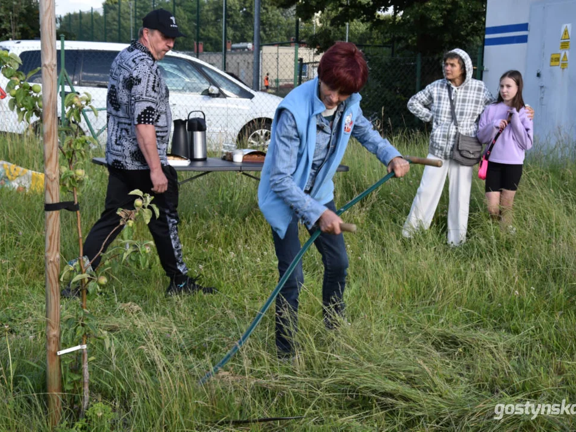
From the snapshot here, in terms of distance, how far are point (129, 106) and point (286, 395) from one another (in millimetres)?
2105

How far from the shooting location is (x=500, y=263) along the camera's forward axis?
467 cm

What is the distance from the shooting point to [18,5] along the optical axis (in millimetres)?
22099

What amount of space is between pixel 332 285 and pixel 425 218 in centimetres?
251

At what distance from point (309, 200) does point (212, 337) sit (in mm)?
1121

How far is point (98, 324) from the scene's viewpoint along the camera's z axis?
11.4ft

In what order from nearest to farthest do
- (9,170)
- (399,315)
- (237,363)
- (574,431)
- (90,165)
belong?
1. (574,431)
2. (237,363)
3. (399,315)
4. (9,170)
5. (90,165)

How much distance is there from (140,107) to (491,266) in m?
2.60

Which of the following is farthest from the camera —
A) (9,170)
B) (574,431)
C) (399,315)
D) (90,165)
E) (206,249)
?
(90,165)

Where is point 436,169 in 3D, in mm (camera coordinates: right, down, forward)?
(1284, -402, 5766)

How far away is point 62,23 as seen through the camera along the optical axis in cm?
3811

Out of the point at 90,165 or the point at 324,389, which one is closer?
the point at 324,389

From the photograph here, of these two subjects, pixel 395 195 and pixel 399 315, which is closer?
pixel 399 315

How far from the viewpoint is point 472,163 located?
5659 millimetres

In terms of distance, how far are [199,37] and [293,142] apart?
1099 inches

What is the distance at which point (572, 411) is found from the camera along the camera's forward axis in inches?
112

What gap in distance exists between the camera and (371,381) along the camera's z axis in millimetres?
2955

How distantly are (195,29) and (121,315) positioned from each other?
26.2 meters

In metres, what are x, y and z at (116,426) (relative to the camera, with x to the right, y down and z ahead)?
(-0.70, 0.85, 2.72)

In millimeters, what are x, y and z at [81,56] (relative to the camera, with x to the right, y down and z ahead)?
(-2947, -2286, 9564)

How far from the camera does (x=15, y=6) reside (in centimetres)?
2169

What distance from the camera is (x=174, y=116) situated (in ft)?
32.1
